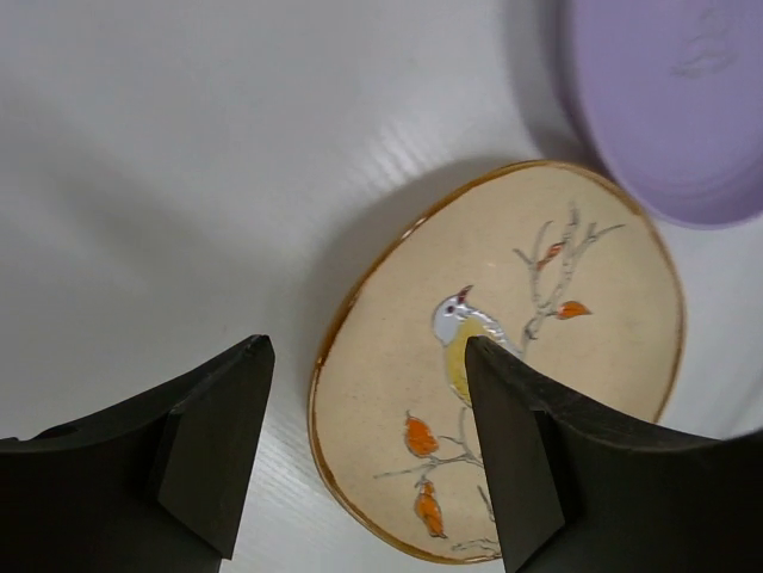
What is the forward (approach-axis) distance from the jaw tips to the tan plate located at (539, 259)? Tell me briefly.
Answer:
Roughly 7.3 cm.
Is the tan plate found on the right side of the jaws from the camera's view?
Answer:
Yes.
